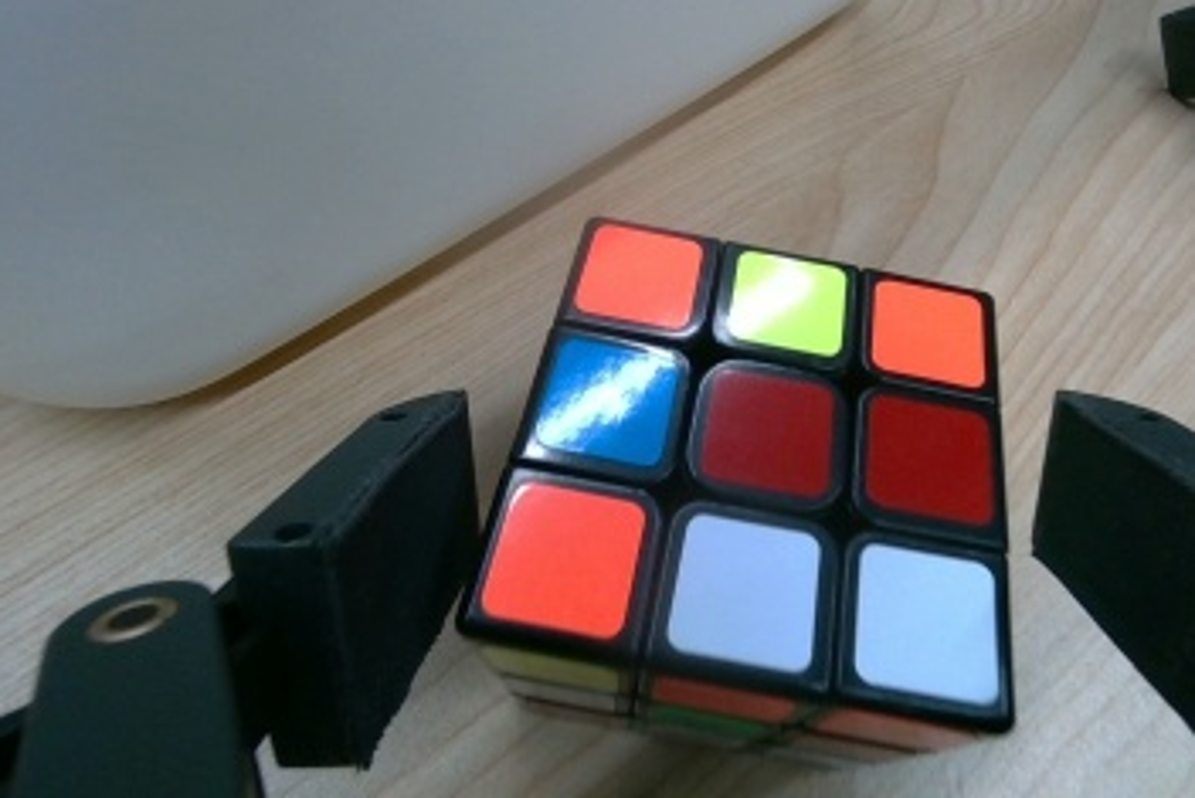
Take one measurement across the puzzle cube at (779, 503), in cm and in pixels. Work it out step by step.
Real span ≈ 5.1 cm
Edges: (514, 452), (1001, 546)
Span in pixels = sqrt((1001 - 514)^2 + (546 - 452)^2) = 496 px
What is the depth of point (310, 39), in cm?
9.9
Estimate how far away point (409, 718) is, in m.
0.118
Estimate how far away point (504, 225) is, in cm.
17.0
